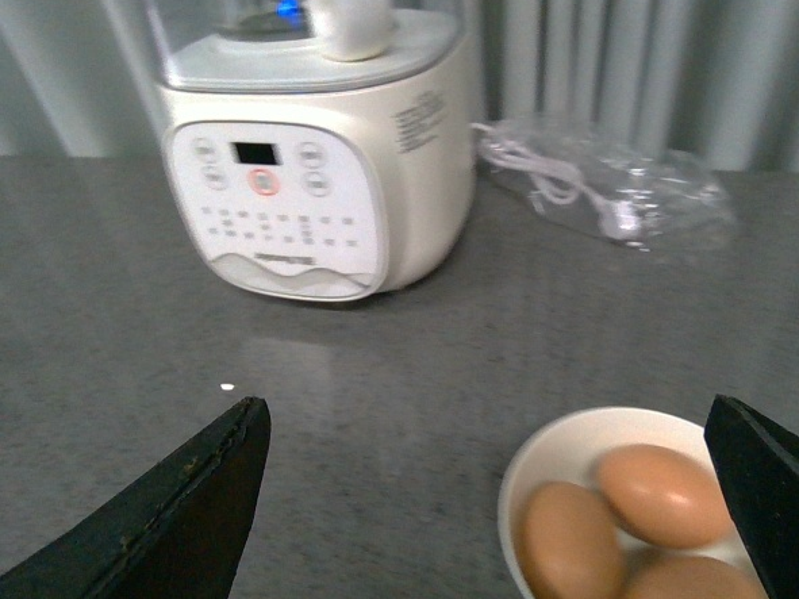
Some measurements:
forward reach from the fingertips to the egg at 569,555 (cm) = 5.5
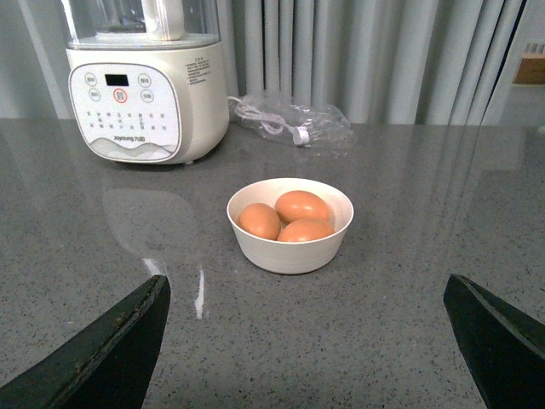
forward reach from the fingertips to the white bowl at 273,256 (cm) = 15.3
